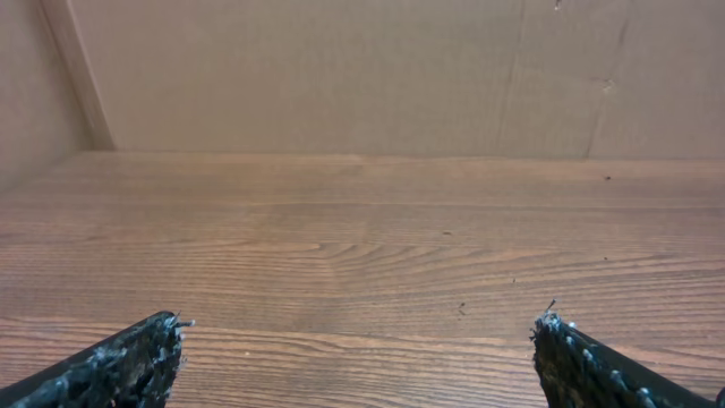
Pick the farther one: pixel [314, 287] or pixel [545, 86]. Pixel [545, 86].
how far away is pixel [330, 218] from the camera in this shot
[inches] 17.9 inches.
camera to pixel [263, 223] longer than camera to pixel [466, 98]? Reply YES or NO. NO.
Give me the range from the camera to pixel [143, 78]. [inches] 23.2 inches.
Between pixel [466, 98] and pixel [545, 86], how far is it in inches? 4.7 inches.
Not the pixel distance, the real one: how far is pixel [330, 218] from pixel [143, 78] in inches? 16.1 inches.
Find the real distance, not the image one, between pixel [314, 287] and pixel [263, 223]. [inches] 5.3 inches.
